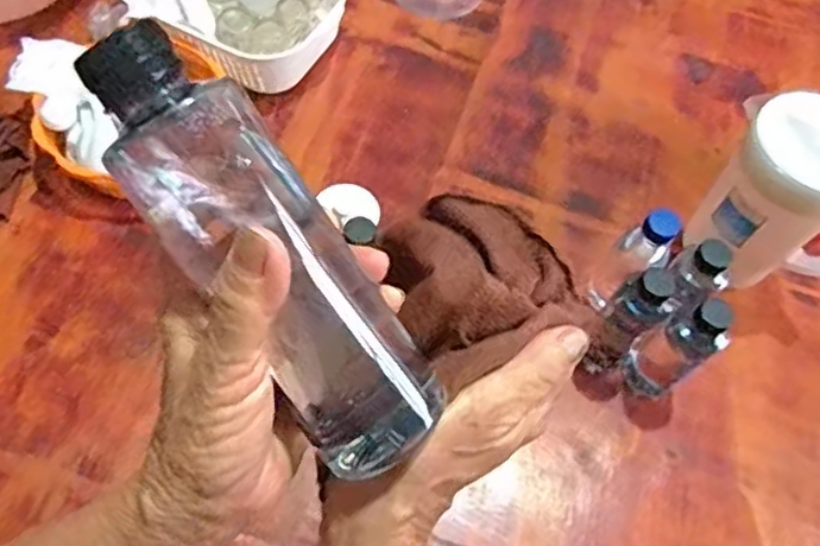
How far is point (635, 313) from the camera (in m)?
0.727
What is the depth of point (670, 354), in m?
0.708
